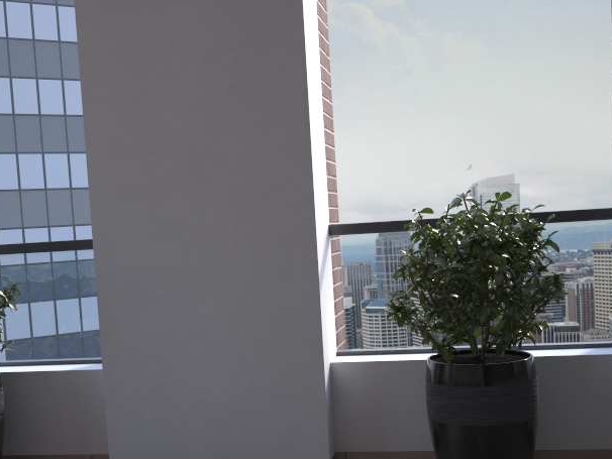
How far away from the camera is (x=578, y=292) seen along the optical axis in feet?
12.8

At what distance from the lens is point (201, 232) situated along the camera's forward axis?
3845 mm

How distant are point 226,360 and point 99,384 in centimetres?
69

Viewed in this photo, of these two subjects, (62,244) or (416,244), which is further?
(62,244)

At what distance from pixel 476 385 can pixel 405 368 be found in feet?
1.82

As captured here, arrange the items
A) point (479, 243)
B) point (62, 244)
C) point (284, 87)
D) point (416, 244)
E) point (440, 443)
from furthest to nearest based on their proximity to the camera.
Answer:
point (62, 244) > point (416, 244) > point (284, 87) > point (440, 443) > point (479, 243)

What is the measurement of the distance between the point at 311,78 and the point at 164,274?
1054 mm

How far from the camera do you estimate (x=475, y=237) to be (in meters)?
3.19

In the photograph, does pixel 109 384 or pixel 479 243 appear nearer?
pixel 479 243

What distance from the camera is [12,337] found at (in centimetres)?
440

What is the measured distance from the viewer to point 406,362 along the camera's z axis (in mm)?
3839

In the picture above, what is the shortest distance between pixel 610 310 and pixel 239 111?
71.2 inches

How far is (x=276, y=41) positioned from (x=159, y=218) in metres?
0.90

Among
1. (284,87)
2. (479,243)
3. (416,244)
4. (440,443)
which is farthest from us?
(416,244)

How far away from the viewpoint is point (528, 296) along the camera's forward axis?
340 cm

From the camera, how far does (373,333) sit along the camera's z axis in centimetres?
406

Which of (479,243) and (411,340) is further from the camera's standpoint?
(411,340)

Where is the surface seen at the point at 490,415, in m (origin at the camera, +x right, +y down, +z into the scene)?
(0.69, 0.70, 3.32)

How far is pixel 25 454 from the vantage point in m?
4.18

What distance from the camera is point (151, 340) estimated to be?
3.90m

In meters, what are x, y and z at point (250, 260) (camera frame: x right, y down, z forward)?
(-0.23, 0.13, 3.81)

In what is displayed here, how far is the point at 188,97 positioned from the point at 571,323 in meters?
1.92

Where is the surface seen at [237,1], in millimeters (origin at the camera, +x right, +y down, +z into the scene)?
(-284, -947, 3800)
